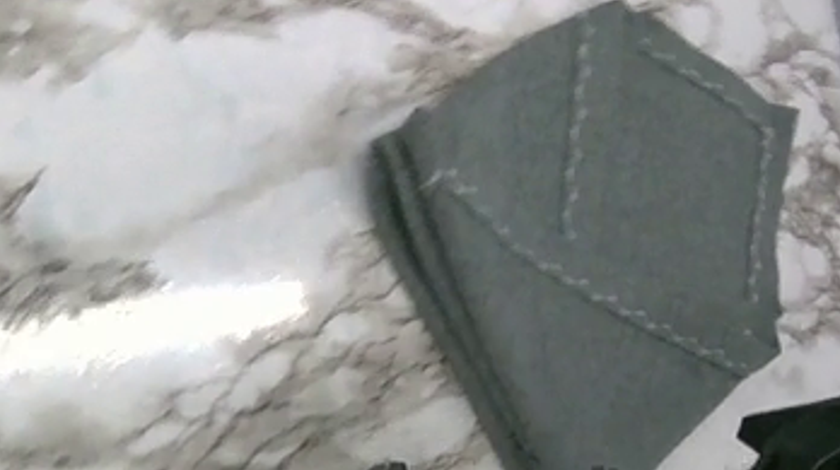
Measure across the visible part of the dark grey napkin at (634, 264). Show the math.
Real size ≈ 24.3 cm
Endpoints: (513, 46), (713, 406)
Apparent size = √((713 − 513)² + (406 − 46)²) = 412 px
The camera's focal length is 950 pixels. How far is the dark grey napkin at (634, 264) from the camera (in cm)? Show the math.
Depth = focal length × real size ÷ apparent size = 950 × 24.3 ÷ 412 = 56.0 cm
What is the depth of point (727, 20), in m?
0.628
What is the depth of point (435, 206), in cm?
41.5
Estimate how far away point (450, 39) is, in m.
0.471
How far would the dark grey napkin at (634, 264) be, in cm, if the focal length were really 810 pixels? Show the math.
Depth = focal length × real size ÷ apparent size = 810 × 24.3 ÷ 412 = 47.8 cm
